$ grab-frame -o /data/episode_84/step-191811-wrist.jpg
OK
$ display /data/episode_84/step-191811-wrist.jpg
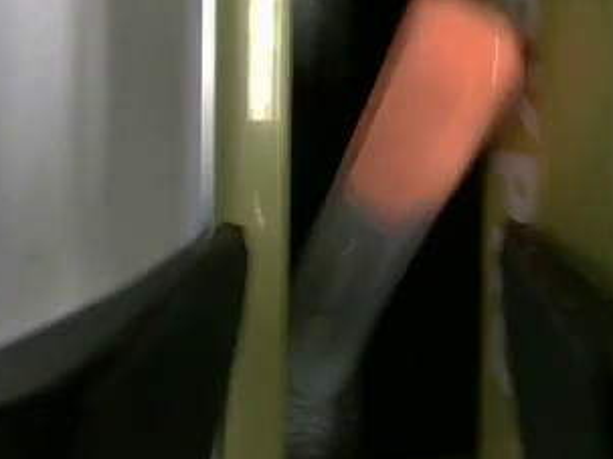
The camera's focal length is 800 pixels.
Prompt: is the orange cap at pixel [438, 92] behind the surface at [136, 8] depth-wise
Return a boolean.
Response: false

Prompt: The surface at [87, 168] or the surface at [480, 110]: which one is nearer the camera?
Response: the surface at [480, 110]

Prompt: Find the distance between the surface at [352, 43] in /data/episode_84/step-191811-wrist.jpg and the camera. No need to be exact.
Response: roughly 21 centimetres

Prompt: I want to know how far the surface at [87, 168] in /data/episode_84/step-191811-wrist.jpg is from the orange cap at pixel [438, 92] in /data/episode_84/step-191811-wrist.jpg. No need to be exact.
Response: roughly 18 centimetres

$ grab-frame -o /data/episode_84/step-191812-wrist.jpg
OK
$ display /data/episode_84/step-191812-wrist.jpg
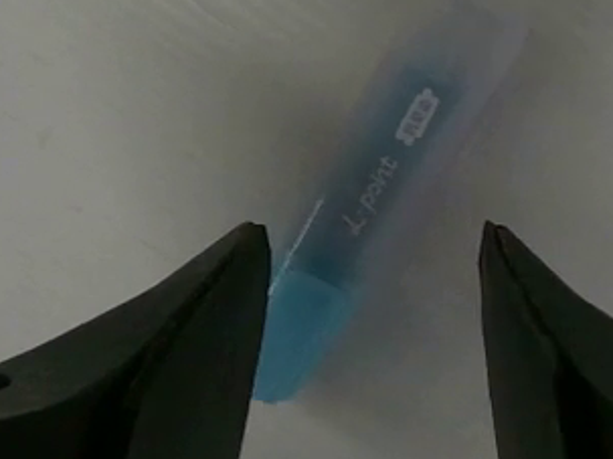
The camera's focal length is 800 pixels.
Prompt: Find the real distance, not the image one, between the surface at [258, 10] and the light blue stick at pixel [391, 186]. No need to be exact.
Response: roughly 5 centimetres

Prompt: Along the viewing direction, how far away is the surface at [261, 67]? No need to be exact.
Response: roughly 18 centimetres

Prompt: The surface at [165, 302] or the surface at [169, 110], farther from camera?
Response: the surface at [169, 110]

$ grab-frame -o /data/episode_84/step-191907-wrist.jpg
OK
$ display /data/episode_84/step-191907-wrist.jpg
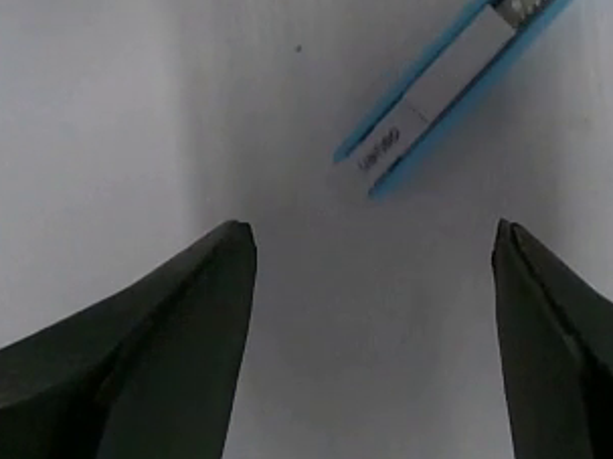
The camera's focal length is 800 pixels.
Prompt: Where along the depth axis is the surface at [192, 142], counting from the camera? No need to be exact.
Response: roughly 24 centimetres

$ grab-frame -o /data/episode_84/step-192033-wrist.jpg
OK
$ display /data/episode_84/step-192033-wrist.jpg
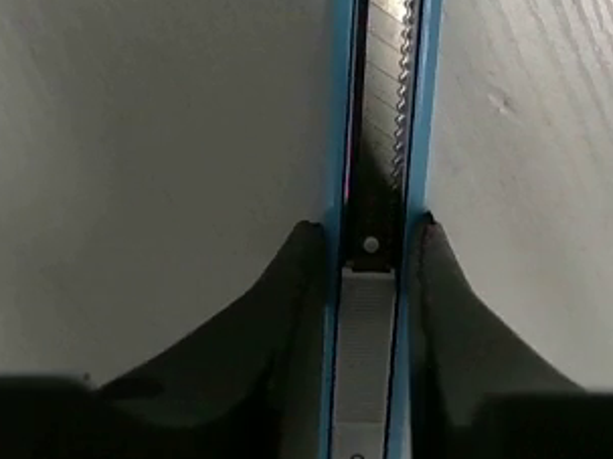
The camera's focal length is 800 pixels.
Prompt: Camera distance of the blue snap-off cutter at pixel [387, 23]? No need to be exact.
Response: roughly 13 centimetres

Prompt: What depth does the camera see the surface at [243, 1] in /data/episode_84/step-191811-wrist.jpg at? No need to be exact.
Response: roughly 15 centimetres

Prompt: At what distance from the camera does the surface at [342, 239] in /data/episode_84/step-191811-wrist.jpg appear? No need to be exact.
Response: roughly 17 centimetres

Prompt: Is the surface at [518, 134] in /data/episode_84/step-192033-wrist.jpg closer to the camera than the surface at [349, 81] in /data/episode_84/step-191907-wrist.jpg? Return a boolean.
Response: true

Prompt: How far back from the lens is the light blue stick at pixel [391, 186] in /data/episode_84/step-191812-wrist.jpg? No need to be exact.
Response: roughly 17 centimetres

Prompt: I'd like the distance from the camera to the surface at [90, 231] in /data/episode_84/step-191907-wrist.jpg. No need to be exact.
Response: roughly 26 centimetres

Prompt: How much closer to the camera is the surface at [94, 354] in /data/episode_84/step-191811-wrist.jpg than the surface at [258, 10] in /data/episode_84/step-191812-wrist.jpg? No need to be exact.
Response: 8 centimetres

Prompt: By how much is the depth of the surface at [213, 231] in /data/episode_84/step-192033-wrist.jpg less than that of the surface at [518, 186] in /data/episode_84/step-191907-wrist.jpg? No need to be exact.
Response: 5 centimetres

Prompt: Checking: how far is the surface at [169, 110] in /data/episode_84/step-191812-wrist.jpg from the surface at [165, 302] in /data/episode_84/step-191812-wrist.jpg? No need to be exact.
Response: roughly 9 centimetres

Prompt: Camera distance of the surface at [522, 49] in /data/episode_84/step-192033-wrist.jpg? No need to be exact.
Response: roughly 13 centimetres

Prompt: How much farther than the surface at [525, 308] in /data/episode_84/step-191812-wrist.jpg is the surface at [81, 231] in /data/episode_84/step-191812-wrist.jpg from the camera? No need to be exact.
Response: roughly 11 centimetres

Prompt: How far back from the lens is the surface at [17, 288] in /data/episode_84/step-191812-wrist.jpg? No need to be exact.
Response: roughly 23 centimetres

